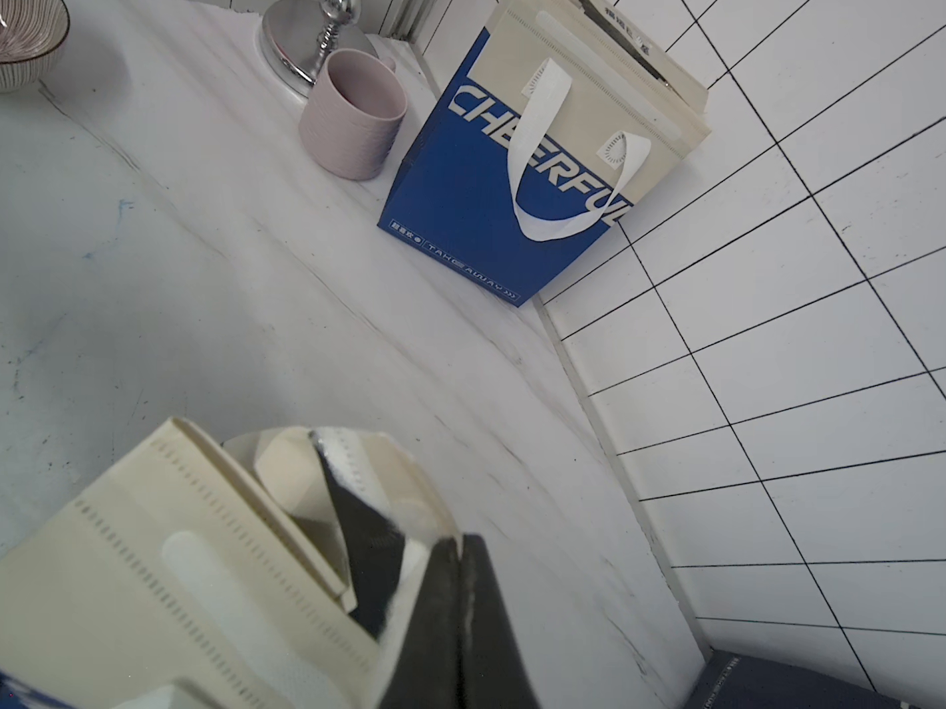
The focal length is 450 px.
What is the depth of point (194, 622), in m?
0.113
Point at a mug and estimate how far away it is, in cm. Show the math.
Position in the image: (350, 122)
Edge pixels: (309, 97), (397, 132)
Apparent size = sqrt((397 - 309)^2 + (132 - 97)^2) = 95 px
Actual size: about 9.3 cm
Distance = focal length * actual size / apparent size = 450 * 9.3 / 95 = 44.1 cm
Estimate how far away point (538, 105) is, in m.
0.363
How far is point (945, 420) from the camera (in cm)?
35.0
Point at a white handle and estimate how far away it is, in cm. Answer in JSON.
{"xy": [549, 92], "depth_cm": 35.9}
